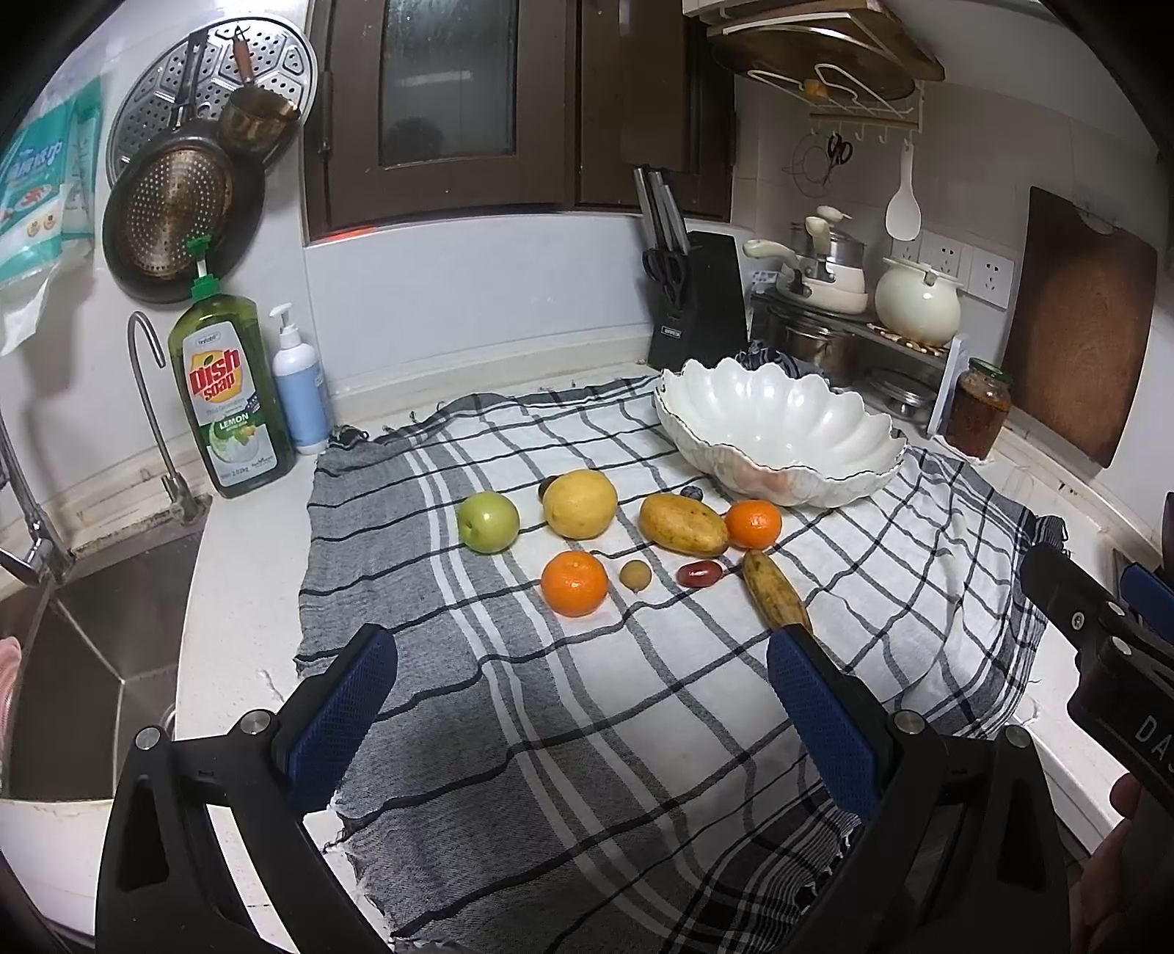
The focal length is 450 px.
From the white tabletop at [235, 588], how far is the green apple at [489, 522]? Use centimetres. I'd say 24.6 cm.
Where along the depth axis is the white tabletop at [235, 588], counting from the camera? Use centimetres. Around 30.9 cm.
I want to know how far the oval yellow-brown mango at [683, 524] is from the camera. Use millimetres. Maybe 342 mm.
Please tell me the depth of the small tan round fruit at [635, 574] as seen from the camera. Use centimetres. Estimated at 31.9 cm.
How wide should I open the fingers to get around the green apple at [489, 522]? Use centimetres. About 4.9 cm, judging by the image.
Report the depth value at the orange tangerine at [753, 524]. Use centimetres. The orange tangerine at [753, 524] sits about 34.2 cm away.
